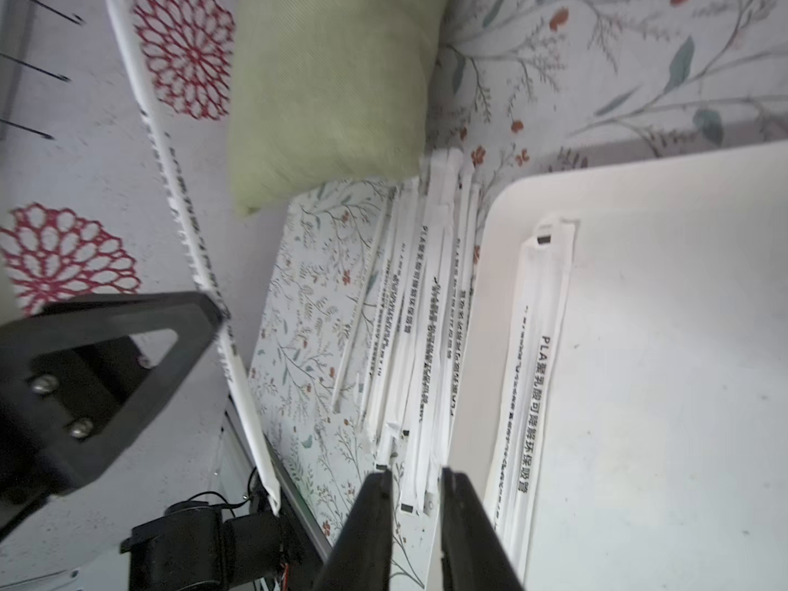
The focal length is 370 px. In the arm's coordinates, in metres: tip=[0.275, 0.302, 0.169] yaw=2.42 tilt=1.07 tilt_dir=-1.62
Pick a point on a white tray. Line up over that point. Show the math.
White tray: pixel (744, 486)
Where the gripper would land: (638, 453)
Offset right in the picture: about 0.040 m
Offset up in the picture: about -0.010 m
Picture right, in the arm's axes = (cos(yaw), sin(yaw)) = (cos(2.42), sin(2.42)) = (-0.751, 0.661)
Picture up, in the arm's axes = (-sin(yaw), cos(yaw)) = (-0.661, -0.751)
Move = offset right * picture right + offset up * picture up = 0.040 * (-0.751, 0.661) + (-0.010) * (-0.661, -0.751) = (-0.023, 0.034) m
New position = tip + move = (0.275, 0.302) + (-0.023, 0.034) = (0.252, 0.336) m
Length of the move = sqrt((-0.023)^2 + 0.034^2) = 0.041 m
Lined up already (within 0.02 m)? 0.041 >= 0.02, so no
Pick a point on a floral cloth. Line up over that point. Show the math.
Floral cloth: pixel (608, 61)
Where the gripper would land: (638, 453)
Offset right in the picture: about 0.017 m (measured parallel to the ground, though from here the point appears left of the landing spot)
Offset up in the picture: about 0.221 m
Picture right, in the arm's axes = (cos(yaw), sin(yaw)) = (cos(2.42), sin(2.42)) = (-0.751, 0.661)
Picture up, in the arm's axes = (-sin(yaw), cos(yaw)) = (-0.661, -0.751)
Move = offset right * picture right + offset up * picture up = 0.017 * (-0.751, 0.661) + 0.221 * (-0.661, -0.751) = (-0.159, -0.155) m
New position = tip + move = (0.275, 0.302) + (-0.159, -0.155) = (0.116, 0.147) m
Length of the move = sqrt((-0.159)^2 + (-0.155)^2) = 0.222 m
Lined up already (within 0.02 m)? 0.222 >= 0.02, so no
